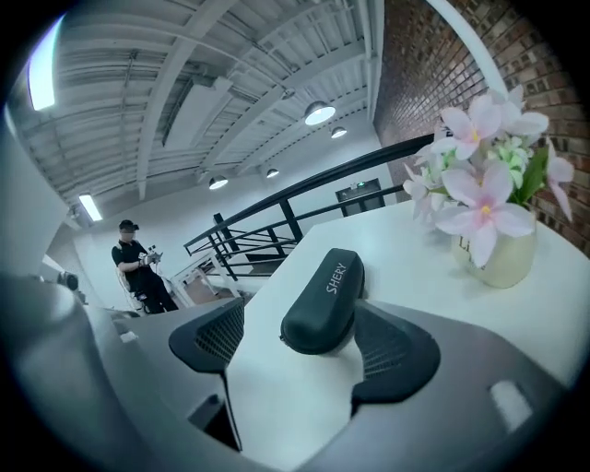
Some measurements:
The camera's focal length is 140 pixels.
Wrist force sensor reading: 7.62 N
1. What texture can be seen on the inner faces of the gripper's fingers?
A ridged, grid-like texture
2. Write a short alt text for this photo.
A robot gripper reaches toward a dark case on a white table beside a vase of pink flowers, with a person standing in the background.
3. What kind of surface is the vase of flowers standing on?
A smooth white tabletop
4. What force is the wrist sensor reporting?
7.62 N
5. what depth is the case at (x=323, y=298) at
I'd say 0.4 feet.
